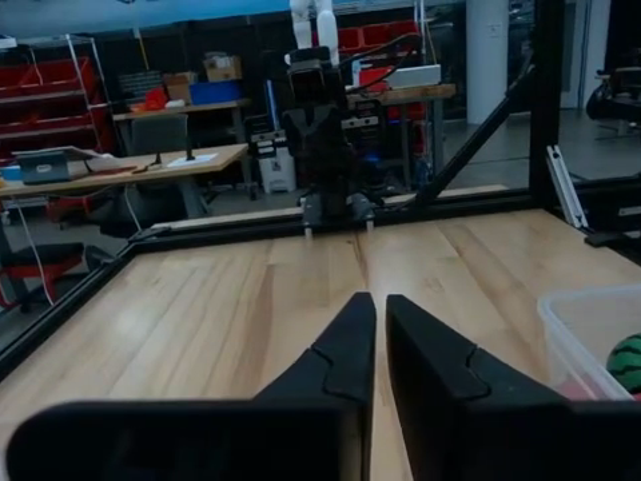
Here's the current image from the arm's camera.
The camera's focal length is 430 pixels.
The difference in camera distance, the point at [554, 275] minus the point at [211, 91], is -3.09 m.
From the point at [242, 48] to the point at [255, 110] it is 0.51 m.
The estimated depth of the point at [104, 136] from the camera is 3.76 m.
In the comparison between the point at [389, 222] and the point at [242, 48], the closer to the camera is the point at [389, 222].
